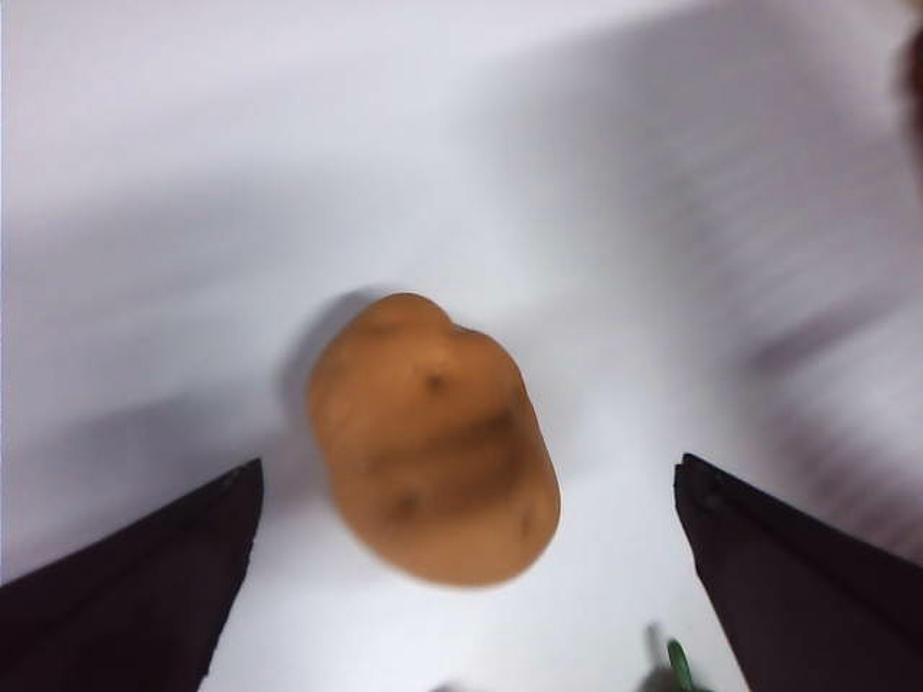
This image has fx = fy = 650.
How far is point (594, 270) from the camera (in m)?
0.286
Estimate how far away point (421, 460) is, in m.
0.188
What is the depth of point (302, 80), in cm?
27.7
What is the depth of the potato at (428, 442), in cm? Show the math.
Real size ≈ 9.4 cm
Opposite edges: (380, 297), (477, 587)
Apparent size = √((477 − 380)² + (587 − 297)²) = 306 px
Distance = focal length × real size / apparent size = 650 × 9.4 / 306 = 20.0 cm
